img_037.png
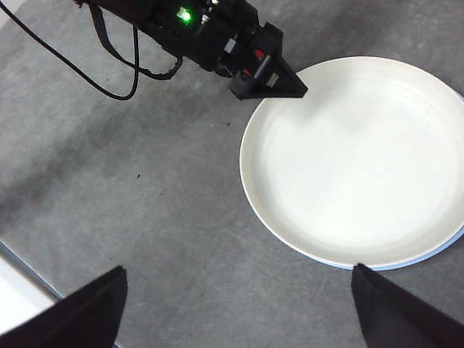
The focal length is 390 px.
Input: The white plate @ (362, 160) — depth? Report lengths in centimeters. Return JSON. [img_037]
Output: {"value_cm": 36.5}
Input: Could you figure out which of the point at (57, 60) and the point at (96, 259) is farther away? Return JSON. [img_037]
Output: {"value": "point at (57, 60)"}
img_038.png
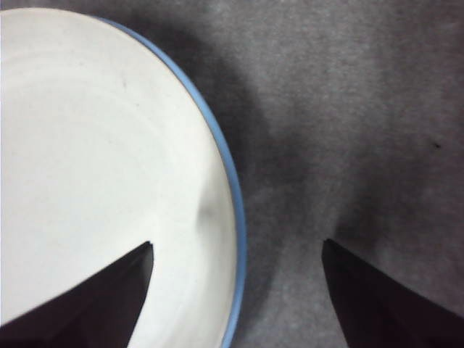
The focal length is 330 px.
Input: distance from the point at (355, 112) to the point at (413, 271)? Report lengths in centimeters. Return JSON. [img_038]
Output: {"value_cm": 6.5}
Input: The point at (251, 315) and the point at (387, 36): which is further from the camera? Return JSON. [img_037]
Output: {"value": "point at (387, 36)"}
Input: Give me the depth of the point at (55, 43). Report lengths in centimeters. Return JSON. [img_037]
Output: {"value_cm": 64.5}
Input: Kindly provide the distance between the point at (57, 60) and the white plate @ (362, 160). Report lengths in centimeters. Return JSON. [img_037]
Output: {"value_cm": 49.7}
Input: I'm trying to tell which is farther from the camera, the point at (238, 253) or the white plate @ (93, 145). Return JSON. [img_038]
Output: {"value": "white plate @ (93, 145)"}
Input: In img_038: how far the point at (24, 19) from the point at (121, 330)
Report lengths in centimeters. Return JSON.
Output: {"value_cm": 13.8}
